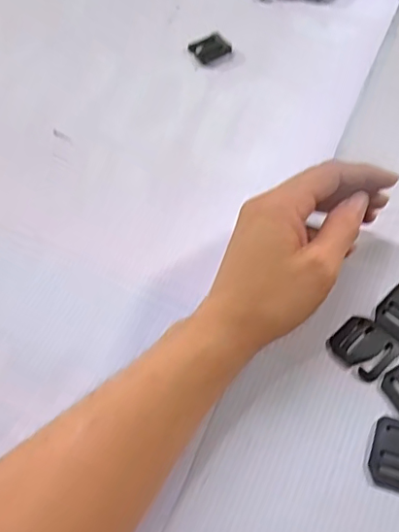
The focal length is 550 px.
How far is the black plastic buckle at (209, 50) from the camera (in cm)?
46.8
